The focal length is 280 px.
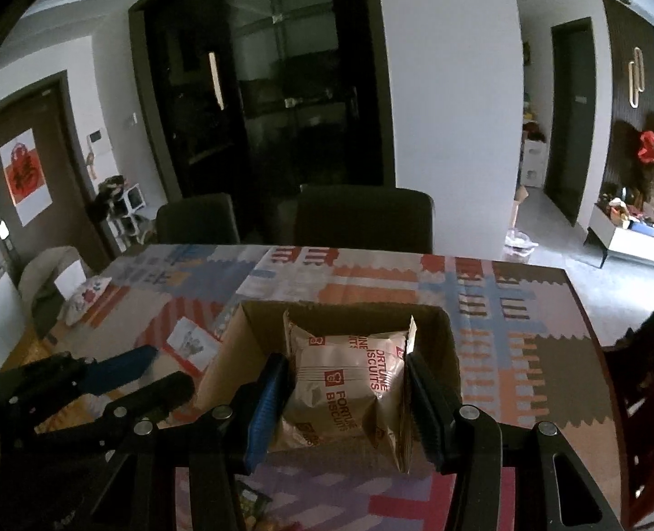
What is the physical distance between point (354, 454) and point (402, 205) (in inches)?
21.24

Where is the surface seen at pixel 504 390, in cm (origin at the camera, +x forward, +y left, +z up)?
(31.1, -25.1, -17.5)

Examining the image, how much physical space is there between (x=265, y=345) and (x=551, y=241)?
241.6 centimetres

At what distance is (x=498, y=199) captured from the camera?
116.4 centimetres

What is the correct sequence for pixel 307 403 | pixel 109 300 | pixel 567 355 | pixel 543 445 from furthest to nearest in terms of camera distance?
pixel 109 300 → pixel 567 355 → pixel 307 403 → pixel 543 445

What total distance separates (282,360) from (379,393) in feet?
0.137

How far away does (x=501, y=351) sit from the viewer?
14.35 inches

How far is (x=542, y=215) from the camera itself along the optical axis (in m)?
2.125

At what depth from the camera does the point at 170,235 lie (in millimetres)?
914

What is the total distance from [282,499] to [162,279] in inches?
25.62

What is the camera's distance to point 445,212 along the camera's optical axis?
130.1cm

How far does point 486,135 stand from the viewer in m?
1.012

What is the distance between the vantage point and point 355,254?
64.0 centimetres

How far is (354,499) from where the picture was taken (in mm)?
238

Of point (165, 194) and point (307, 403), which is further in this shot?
point (165, 194)

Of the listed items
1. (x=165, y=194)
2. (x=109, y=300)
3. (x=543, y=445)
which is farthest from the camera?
(x=165, y=194)

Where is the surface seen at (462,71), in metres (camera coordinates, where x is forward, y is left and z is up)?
(0.878, -0.551, 0.839)

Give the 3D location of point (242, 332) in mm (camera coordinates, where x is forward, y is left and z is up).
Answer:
(319, 102, -79)

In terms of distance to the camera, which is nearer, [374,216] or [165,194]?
[374,216]

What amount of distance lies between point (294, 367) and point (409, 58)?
4.196ft

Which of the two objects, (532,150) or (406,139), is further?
(532,150)

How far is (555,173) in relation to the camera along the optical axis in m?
2.273

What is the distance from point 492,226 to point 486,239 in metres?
0.081
